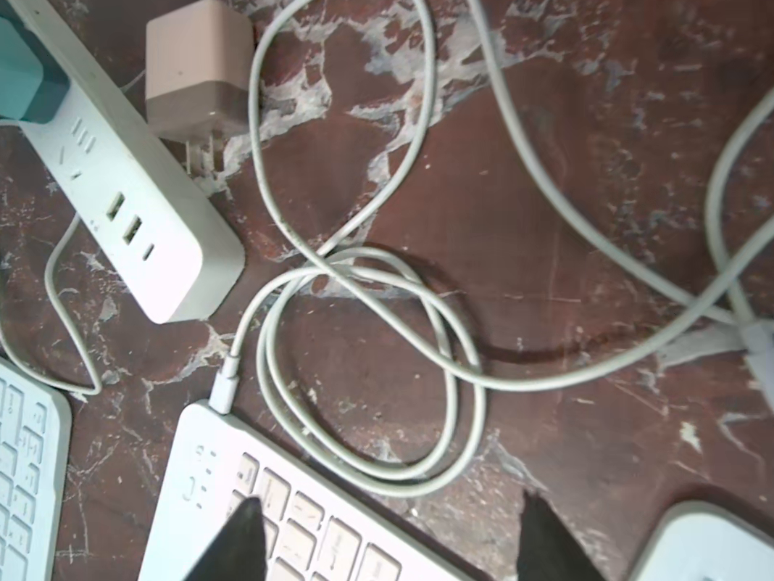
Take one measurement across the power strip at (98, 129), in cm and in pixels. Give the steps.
Real size ≈ 4.7 cm
Endpoints: (46, 166), (132, 106)
Apparent size = √((132 − 46)² + (166 − 106)²) = 105 px
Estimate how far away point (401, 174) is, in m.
0.178
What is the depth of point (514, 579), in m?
0.165
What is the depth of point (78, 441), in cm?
25.9
